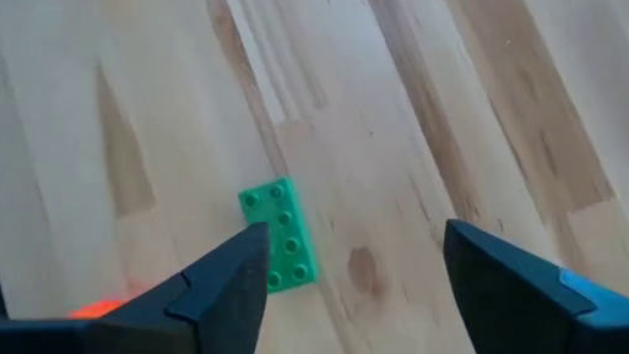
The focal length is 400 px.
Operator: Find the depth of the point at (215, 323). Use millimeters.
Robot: 68 millimeters
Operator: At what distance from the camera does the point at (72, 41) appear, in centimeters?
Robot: 29.5 centimeters
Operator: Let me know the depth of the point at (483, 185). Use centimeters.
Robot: 23.9 centimeters
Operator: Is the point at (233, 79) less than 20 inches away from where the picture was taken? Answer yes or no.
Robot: yes
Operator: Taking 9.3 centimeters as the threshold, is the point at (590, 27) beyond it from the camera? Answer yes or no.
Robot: yes
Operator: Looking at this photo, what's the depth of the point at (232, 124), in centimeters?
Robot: 27.0 centimeters
